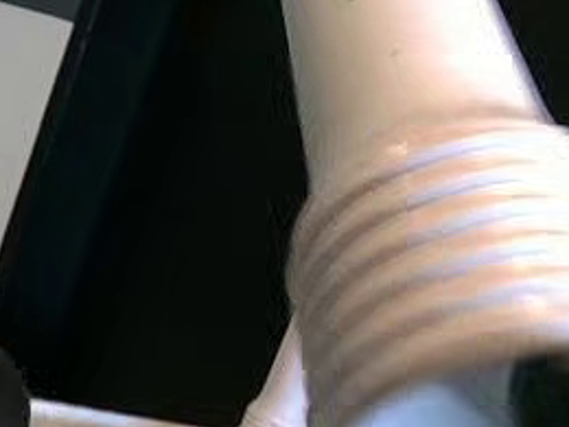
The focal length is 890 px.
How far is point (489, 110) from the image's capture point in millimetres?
109

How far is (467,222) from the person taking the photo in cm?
9.3

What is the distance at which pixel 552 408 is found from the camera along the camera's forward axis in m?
0.084

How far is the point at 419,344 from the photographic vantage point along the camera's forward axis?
0.090 metres

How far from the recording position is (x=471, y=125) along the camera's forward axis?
10.2 centimetres

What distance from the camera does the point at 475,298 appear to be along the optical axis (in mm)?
90
